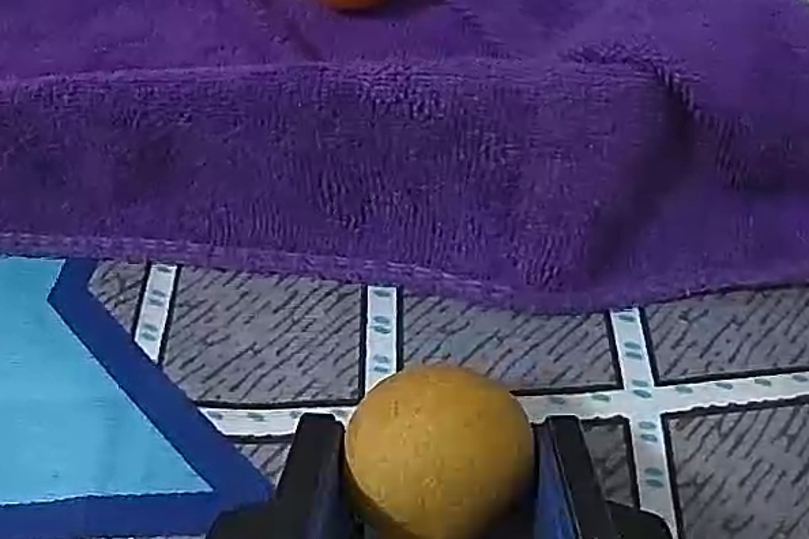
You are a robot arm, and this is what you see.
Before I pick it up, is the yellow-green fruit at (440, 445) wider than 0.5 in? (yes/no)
yes
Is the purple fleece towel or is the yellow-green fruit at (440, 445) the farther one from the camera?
the purple fleece towel
